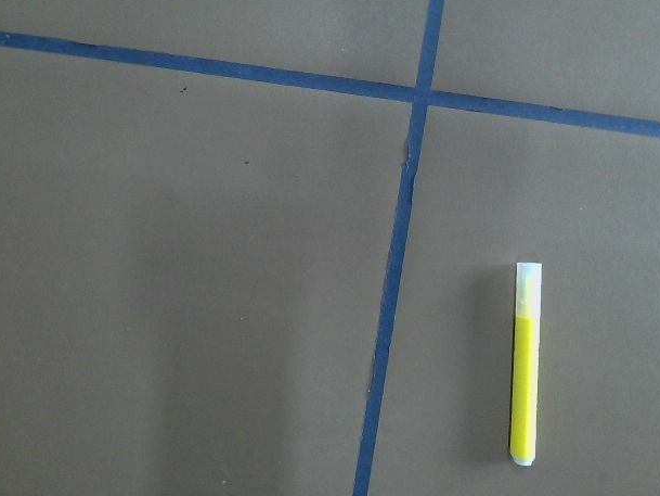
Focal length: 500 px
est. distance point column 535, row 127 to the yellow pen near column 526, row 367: 16.0 cm
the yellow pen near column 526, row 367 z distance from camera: 33.0 cm
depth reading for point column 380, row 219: 33.8 cm
